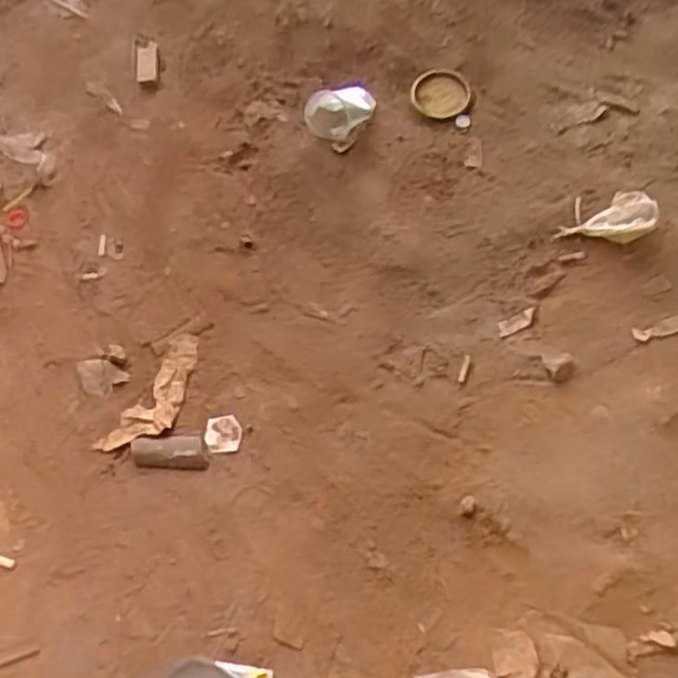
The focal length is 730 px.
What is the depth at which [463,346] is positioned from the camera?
1.122 m

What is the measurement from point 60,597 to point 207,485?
24.6cm

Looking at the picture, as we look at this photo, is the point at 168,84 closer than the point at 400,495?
No

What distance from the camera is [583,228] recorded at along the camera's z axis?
1.187 meters

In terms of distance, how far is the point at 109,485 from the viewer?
3.516 ft

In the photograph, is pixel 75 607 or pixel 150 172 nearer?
pixel 75 607

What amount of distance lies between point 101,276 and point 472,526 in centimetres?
74.3

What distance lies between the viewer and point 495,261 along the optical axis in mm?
1185

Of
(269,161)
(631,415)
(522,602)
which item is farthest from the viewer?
(269,161)

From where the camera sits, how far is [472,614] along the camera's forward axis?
95.3 cm

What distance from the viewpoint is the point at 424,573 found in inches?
38.60

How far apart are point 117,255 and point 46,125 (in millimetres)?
382

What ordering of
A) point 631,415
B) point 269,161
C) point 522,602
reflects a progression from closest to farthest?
1. point 522,602
2. point 631,415
3. point 269,161

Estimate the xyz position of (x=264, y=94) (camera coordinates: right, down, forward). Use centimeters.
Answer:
(-14.1, -46.0, 136.9)

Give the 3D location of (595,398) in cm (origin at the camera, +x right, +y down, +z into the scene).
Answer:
(37.6, 8.7, 106.6)

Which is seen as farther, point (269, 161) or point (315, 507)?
point (269, 161)

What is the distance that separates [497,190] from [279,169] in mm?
387

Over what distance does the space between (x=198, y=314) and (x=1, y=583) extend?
48.2cm

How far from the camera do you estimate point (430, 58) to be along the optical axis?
134.9 cm

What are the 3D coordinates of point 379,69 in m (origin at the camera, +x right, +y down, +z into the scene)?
(0.075, -0.503, 1.359)

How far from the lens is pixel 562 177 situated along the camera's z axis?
123.4 centimetres

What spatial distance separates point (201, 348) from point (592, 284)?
630 mm

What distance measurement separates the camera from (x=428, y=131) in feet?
4.256
